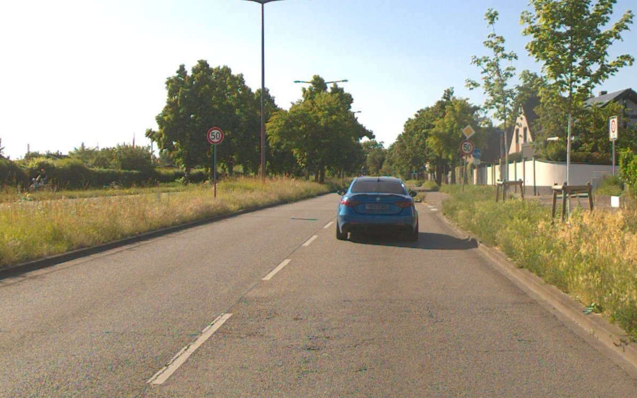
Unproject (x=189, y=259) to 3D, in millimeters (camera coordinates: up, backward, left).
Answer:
(-1005, -15337, 2235)

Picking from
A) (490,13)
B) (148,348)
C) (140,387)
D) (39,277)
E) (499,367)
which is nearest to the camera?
(140,387)

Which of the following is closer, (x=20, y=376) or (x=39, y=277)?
(x=20, y=376)

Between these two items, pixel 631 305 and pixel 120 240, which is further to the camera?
pixel 120 240

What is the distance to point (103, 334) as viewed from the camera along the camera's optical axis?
27.9 feet

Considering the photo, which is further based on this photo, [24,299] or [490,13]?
[490,13]

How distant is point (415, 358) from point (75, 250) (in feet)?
33.0

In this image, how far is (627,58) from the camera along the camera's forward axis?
16.5 m

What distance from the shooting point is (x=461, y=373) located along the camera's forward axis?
679cm

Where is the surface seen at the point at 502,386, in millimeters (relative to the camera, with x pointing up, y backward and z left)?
(-1318, -6363, -1354)

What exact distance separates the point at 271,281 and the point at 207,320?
314cm

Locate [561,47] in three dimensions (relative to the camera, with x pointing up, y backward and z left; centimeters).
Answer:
(290, -1708, -489)

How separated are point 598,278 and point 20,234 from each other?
9657 millimetres

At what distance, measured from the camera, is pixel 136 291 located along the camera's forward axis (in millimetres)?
11306

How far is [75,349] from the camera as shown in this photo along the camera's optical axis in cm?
767

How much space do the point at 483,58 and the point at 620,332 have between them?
18.1 metres

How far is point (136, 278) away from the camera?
1271cm

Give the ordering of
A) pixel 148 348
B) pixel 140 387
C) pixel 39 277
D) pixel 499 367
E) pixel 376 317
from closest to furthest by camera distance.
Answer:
pixel 140 387
pixel 499 367
pixel 148 348
pixel 376 317
pixel 39 277

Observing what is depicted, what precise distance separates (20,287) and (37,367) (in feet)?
16.5

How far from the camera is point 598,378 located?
659 centimetres

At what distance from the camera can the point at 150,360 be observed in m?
7.15

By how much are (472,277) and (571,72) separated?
598 cm

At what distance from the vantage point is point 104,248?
671 inches
